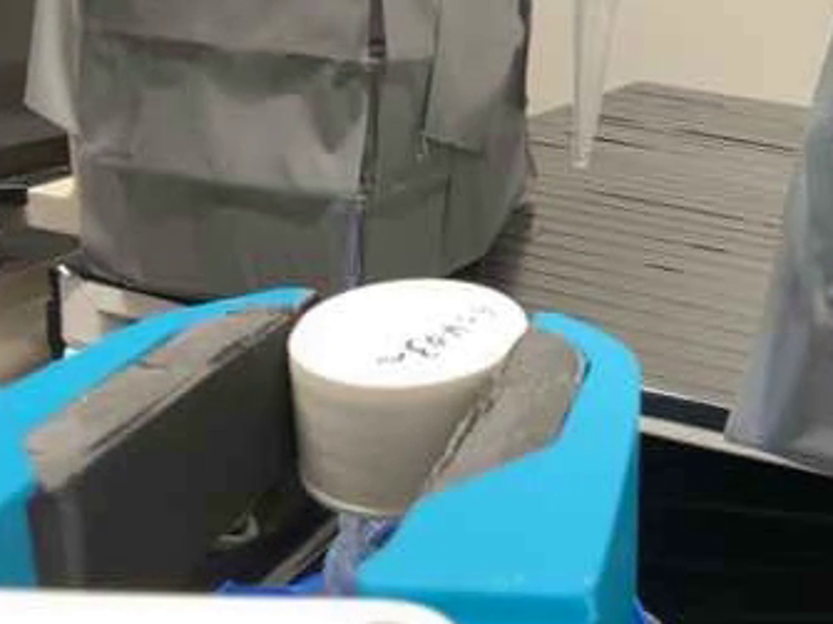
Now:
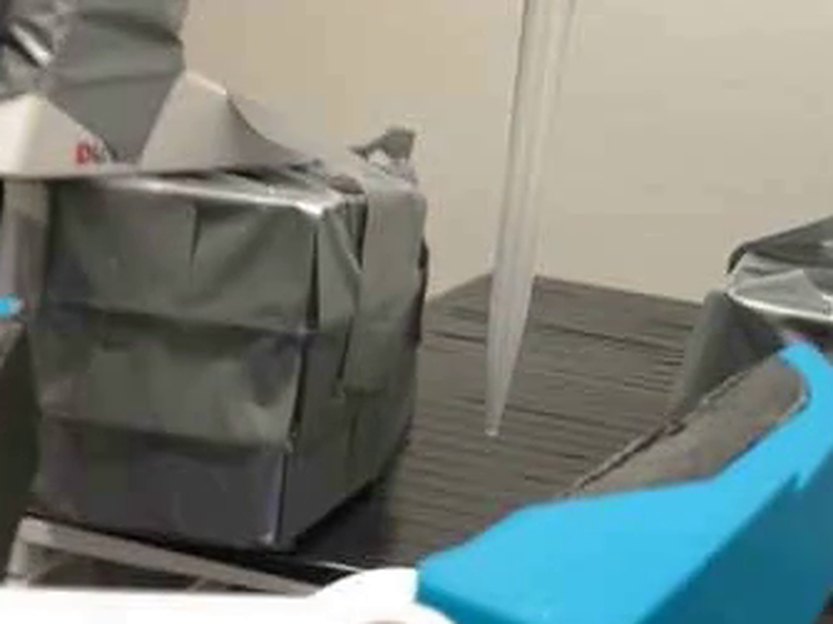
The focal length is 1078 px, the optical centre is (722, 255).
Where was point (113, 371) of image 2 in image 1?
[166, 112]
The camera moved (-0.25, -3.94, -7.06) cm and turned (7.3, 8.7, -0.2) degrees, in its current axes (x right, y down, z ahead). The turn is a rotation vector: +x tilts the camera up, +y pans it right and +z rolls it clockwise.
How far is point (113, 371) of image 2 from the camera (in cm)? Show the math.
In image 1: (166, 112)
Lens distortion: too large to triangulate
Estimated depth ≈ 34.3 cm
